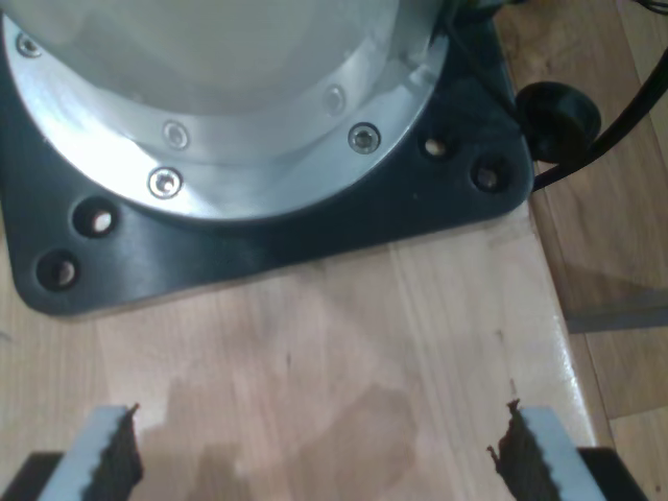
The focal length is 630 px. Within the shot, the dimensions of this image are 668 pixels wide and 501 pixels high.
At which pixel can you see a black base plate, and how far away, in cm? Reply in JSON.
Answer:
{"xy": [262, 245], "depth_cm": 17.5}

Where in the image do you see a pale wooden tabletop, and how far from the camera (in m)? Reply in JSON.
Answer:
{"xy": [314, 346], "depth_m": 0.175}

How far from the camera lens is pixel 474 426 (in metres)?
0.173

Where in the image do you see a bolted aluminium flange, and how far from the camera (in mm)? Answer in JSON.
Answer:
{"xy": [262, 183], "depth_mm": 166}

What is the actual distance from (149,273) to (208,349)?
2.6 cm

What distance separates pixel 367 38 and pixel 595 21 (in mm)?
949

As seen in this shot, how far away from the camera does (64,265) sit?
17.5cm

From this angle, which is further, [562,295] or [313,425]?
[562,295]

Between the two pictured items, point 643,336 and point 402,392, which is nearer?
point 402,392

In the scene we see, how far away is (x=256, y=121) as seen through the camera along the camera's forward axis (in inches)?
6.06

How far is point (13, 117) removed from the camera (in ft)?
0.581

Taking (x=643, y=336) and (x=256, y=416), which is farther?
(x=643, y=336)

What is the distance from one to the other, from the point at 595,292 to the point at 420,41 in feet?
2.627

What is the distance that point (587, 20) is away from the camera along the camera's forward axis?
95.7cm

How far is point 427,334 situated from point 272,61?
8.7cm

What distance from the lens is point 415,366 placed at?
0.175m

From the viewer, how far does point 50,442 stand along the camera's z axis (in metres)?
0.171

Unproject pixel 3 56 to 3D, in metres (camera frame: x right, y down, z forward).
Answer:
(-0.092, -0.055, 0.179)

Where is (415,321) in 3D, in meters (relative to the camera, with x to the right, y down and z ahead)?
(0.022, 0.019, 0.176)

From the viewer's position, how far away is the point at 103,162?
166 millimetres
